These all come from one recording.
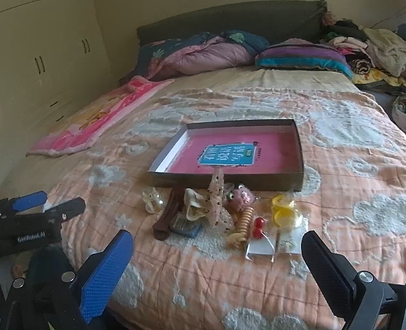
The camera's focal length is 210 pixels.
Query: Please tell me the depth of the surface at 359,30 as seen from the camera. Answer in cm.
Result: 115.4 centimeters from the camera.
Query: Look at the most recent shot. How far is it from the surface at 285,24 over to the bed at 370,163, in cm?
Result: 192.0 centimeters
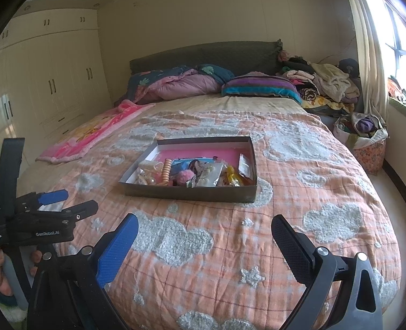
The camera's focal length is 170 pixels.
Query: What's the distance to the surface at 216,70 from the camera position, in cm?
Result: Close to 127.6 centimeters.
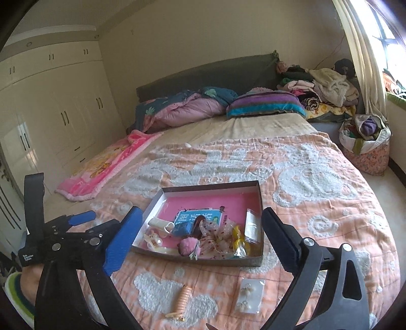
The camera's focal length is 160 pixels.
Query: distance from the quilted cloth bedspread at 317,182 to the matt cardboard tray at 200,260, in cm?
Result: Somewhere around 37.6 centimeters.
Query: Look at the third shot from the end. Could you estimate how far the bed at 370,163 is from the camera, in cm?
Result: It's roughly 33.7 centimeters from the lens.
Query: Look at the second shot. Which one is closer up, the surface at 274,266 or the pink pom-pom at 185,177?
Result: The surface at 274,266 is the nearer one.
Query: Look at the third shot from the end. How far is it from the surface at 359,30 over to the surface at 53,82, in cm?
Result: About 326.7 centimeters apart.
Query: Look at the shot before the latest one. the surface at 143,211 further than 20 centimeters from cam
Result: yes
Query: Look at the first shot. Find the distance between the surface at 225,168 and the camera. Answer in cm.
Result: Around 42.9 centimeters.
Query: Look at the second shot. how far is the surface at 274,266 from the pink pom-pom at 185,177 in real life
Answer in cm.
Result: Around 22.2 centimeters, point to point.
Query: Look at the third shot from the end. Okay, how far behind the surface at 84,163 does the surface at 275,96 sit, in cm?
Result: Roughly 12.1 centimeters farther from the camera.
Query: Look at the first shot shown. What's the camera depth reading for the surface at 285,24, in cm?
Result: It's roughly 157.7 centimeters from the lens.
